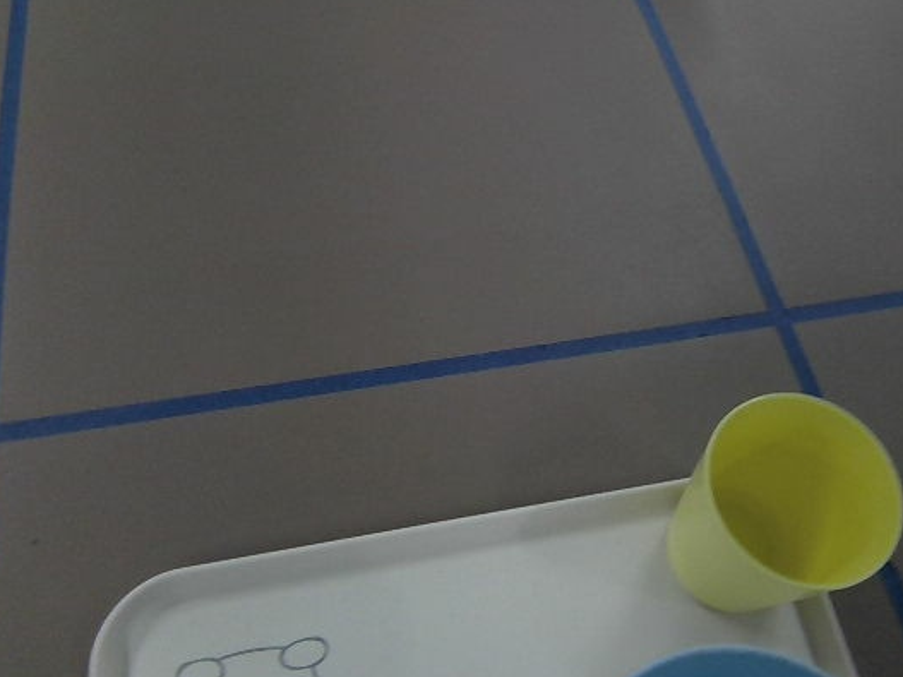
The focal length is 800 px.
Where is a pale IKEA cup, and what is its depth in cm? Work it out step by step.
Pixel: (789, 511)
Edges: (671, 526), (893, 467)
Size in the image = sqrt((893 - 671)^2 + (526 - 467)^2) = 230 px
Real size: about 9.4 cm
Depth = focal length * real size / size in the image = 800 * 9.4 / 230 = 32.7 cm
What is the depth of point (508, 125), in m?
0.492
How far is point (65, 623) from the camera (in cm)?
32.8
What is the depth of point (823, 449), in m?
0.330
